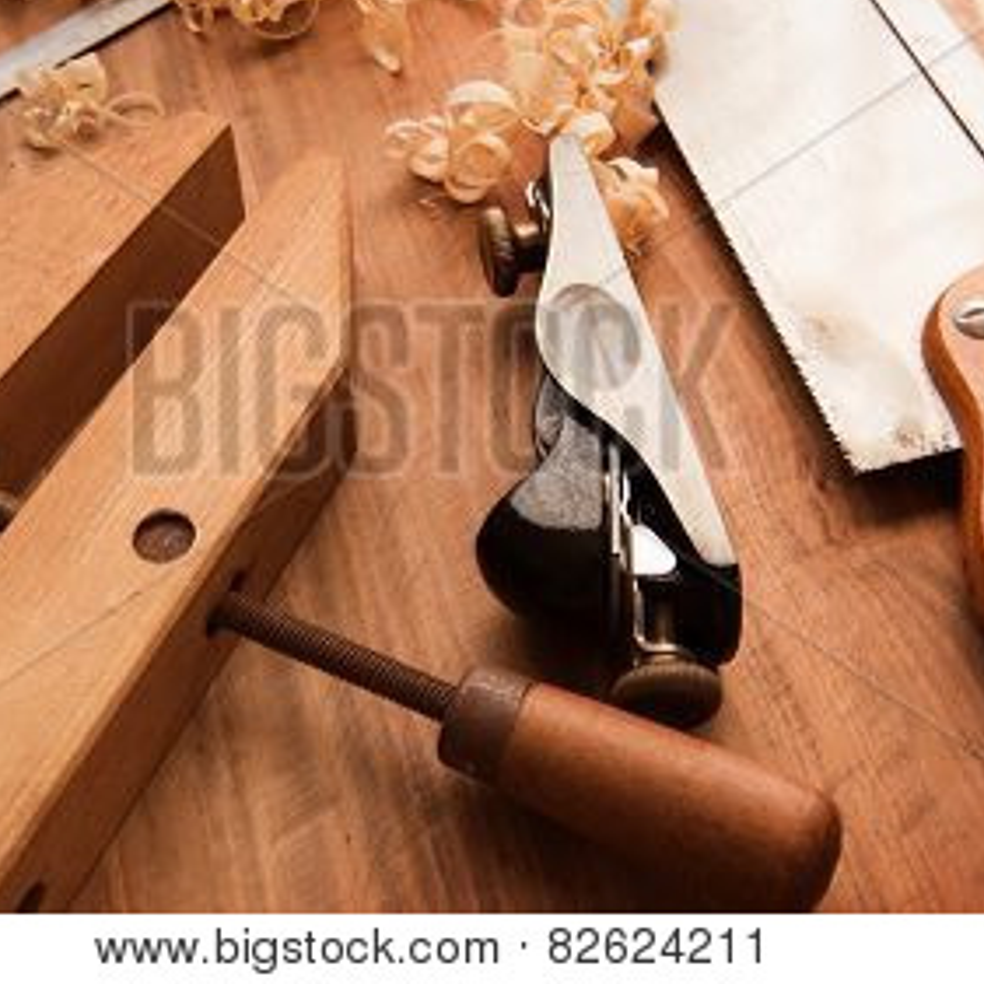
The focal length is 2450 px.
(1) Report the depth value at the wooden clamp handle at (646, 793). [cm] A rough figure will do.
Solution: 47
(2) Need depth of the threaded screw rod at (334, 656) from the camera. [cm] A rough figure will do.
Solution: 49
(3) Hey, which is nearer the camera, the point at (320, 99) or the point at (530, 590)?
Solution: point at (530, 590)
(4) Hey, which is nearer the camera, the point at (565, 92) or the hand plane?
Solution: hand plane
